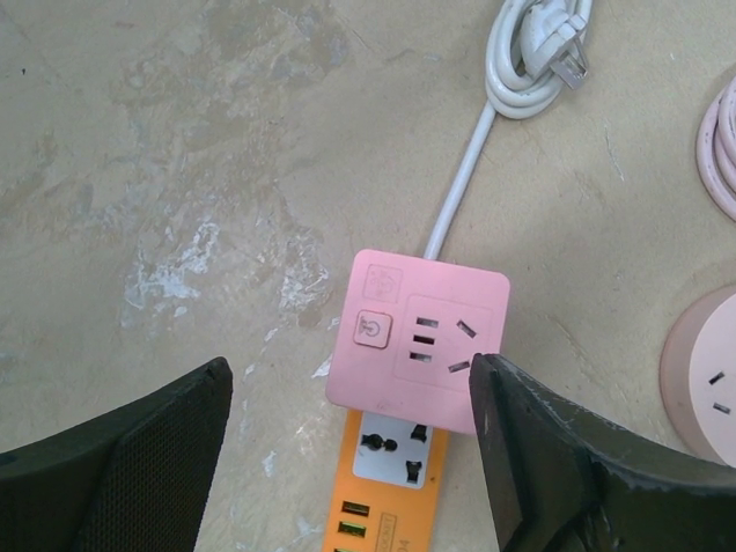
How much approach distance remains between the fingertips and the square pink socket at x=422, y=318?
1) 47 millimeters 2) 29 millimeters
2
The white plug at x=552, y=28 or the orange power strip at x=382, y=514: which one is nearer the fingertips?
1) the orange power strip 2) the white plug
1
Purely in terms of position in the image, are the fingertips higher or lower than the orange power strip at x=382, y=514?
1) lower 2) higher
2
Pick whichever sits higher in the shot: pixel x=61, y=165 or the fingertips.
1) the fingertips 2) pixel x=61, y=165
2
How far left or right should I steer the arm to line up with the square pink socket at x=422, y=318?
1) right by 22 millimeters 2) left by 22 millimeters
1
